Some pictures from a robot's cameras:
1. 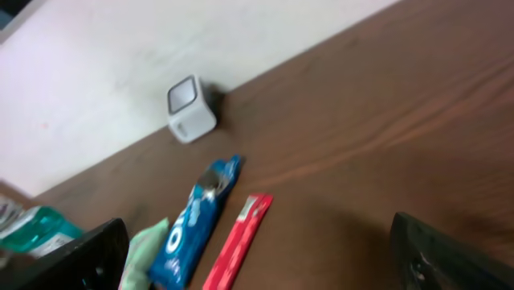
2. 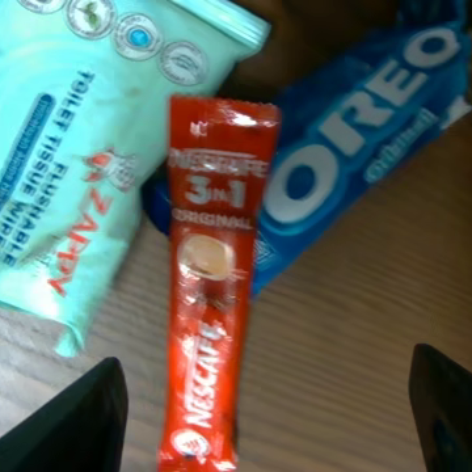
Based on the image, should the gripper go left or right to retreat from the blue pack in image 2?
left
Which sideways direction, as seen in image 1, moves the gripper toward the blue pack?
left
